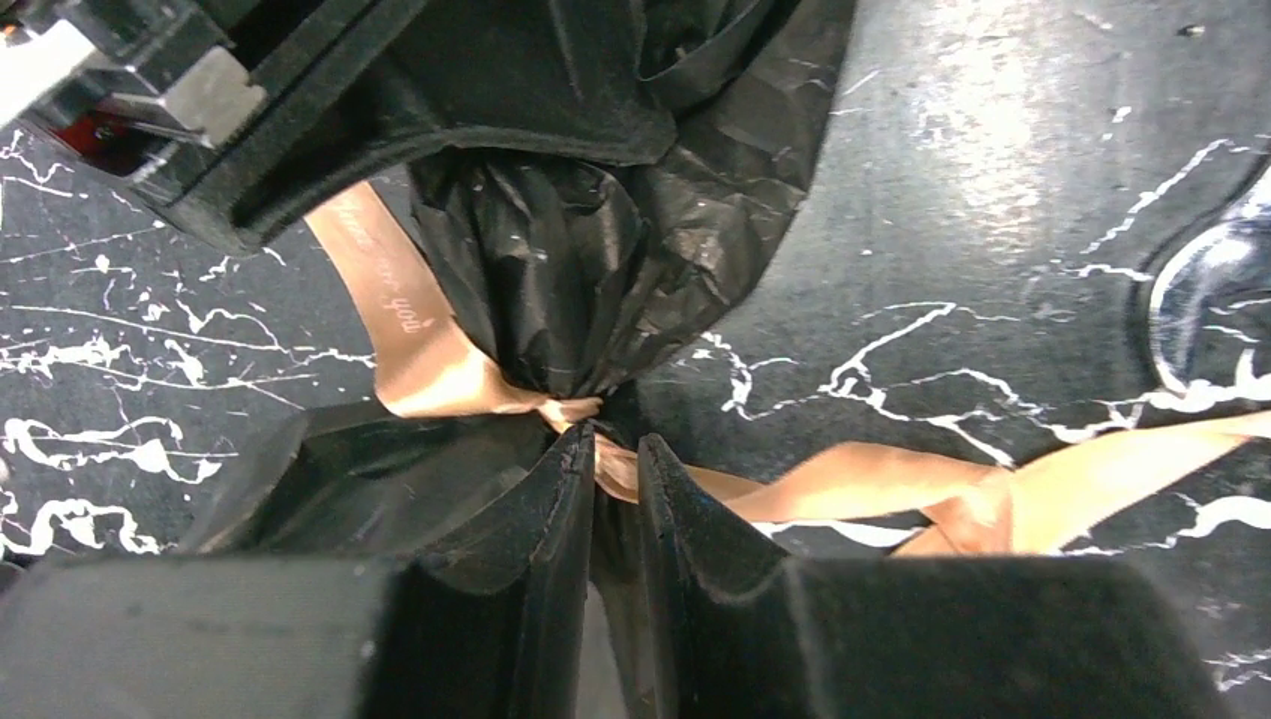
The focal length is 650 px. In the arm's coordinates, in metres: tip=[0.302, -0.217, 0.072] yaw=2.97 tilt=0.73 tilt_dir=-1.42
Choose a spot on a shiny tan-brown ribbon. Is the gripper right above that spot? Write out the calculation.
Shiny tan-brown ribbon: at (877, 483)
Spot straight below the gripper: (663, 391)
Offset right in the picture ~ 0.063 m
Offset up in the picture ~ -0.020 m
Picture right, in the arm's axes = (cos(yaw), sin(yaw)) = (cos(2.97), sin(2.97)) = (-0.985, 0.171)
Picture up, in the arm's axes = (-sin(yaw), cos(yaw)) = (-0.171, -0.985)
Move = offset right * picture right + offset up * picture up = 0.063 * (-0.985, 0.171) + (-0.020) * (-0.171, -0.985) = (-0.059, 0.030) m
Goal = tip + move = (0.302, -0.217) + (-0.059, 0.030) = (0.243, -0.187) m
Length of the move = sqrt((-0.059)**2 + 0.030**2) = 0.066 m
Lined up (within 0.02 m)? 0.066 >= 0.02, so no
